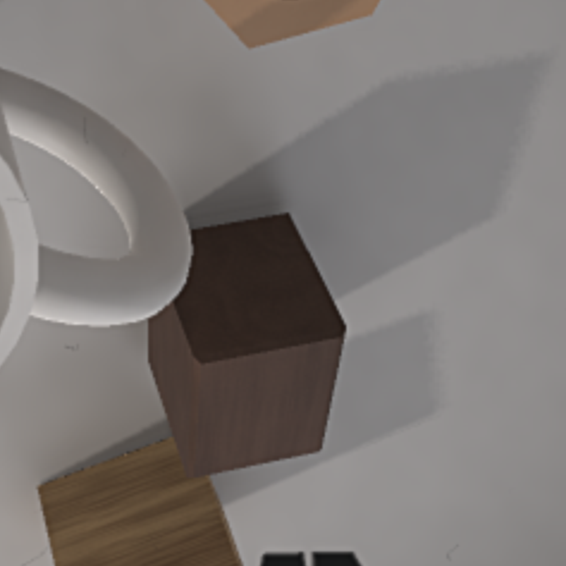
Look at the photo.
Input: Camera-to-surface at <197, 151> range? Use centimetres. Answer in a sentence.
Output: From the look of it, the surface at <197, 151> is 23.2 centimeters from the camera.
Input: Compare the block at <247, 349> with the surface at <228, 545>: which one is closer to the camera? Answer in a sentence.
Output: The nearer to the camera, of the block at <247, 349> and the surface at <228, 545>, is the block at <247, 349>.
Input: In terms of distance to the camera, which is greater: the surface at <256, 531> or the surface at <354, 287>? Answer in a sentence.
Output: Measured from the camera, the farther of the surface at <256, 531> and the surface at <354, 287> is the surface at <256, 531>.
